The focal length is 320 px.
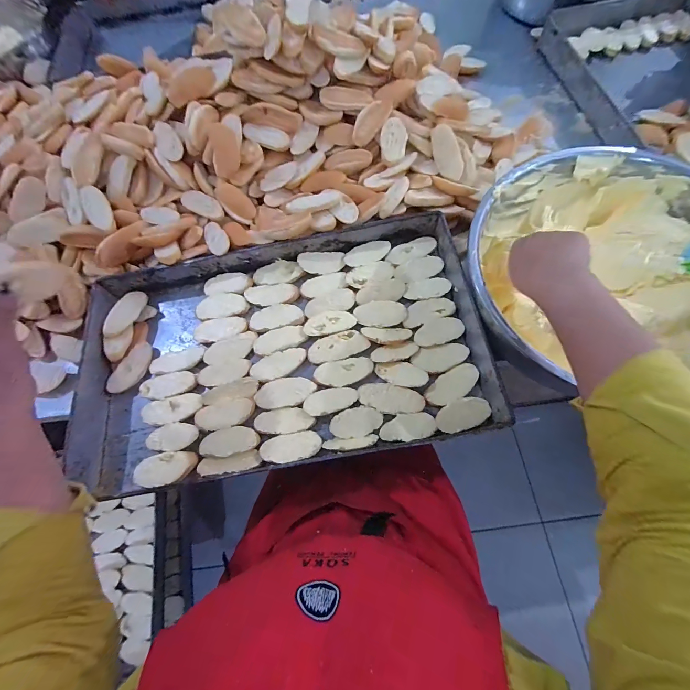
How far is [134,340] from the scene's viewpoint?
562mm

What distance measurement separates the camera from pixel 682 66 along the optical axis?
0.72m

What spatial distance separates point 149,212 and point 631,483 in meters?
0.78

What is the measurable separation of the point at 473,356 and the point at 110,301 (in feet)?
2.08

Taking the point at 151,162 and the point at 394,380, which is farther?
the point at 151,162

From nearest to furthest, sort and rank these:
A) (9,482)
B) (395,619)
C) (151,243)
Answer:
(395,619) < (9,482) < (151,243)

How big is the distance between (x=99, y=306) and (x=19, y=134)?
44.4cm

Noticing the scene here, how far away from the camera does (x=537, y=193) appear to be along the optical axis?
0.53m

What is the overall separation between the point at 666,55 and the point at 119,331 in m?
1.31

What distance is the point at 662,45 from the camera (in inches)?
29.65

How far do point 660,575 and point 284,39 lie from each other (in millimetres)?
828

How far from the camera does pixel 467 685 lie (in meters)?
0.20

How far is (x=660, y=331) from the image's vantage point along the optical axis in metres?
0.47

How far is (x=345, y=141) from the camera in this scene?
0.62 metres

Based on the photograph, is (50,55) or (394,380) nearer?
(394,380)

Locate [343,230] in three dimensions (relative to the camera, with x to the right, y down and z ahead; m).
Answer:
(-0.002, -0.197, 0.555)

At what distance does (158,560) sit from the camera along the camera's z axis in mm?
730

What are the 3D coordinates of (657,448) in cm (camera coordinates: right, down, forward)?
(23.0, 7.6, 23.6)

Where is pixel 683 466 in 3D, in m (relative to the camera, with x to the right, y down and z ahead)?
(0.235, 0.084, 0.223)

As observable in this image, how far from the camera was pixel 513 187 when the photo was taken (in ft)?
1.60

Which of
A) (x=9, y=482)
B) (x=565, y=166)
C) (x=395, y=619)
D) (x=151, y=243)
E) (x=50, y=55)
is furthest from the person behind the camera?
(x=50, y=55)

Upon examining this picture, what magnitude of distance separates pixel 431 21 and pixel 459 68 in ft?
0.89

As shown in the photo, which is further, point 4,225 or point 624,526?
point 4,225
